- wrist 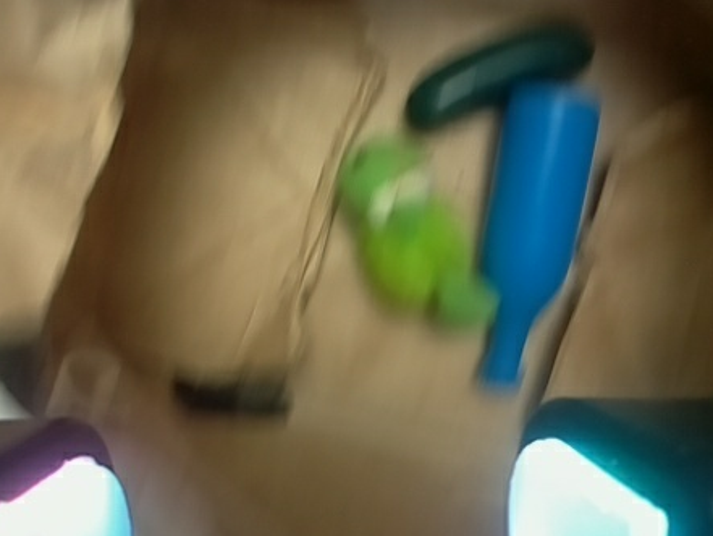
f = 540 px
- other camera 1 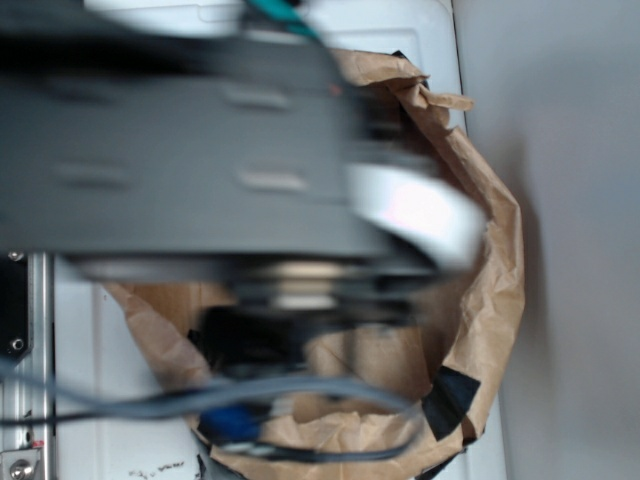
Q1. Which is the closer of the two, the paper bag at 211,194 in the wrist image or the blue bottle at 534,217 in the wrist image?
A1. the blue bottle

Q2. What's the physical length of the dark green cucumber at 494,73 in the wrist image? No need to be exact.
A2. about 7 centimetres

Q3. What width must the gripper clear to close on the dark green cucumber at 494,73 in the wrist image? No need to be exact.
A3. about 2 centimetres

